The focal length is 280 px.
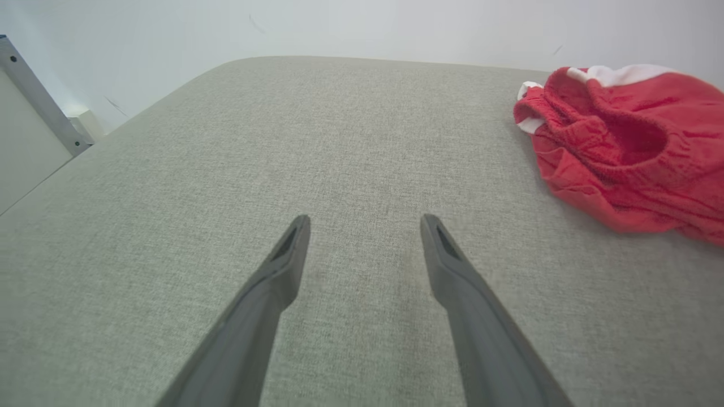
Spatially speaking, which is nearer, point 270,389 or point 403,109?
point 270,389

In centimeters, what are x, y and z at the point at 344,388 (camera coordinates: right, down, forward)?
(-0.9, 8.1, 12.8)

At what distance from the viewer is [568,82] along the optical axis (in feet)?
0.667

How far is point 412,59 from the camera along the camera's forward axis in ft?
1.850

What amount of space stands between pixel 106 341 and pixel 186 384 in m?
0.140

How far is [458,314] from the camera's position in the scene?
0.076m

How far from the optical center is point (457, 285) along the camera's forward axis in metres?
0.079

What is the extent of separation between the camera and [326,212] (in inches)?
7.37

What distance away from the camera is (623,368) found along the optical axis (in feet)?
0.419

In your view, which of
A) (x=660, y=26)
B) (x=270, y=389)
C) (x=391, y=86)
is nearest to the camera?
(x=270, y=389)

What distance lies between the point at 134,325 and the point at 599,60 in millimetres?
783

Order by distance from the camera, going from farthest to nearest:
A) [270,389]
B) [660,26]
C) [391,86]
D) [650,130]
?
[660,26] > [391,86] > [650,130] > [270,389]

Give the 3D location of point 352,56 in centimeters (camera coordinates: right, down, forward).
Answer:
(-2.2, -33.4, 57.1)

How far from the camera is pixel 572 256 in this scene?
163mm

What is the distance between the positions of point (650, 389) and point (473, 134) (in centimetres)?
19.7

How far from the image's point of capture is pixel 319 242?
173 millimetres

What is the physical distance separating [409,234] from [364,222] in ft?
0.099

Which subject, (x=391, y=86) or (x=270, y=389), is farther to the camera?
(x=391, y=86)

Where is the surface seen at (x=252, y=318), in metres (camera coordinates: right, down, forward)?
(-0.028, 0.026, 0.069)

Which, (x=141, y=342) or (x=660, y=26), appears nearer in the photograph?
(x=141, y=342)

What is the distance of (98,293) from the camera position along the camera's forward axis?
6.19 inches

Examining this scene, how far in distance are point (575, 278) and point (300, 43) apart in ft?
2.063

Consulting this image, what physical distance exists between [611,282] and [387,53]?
56.3 cm
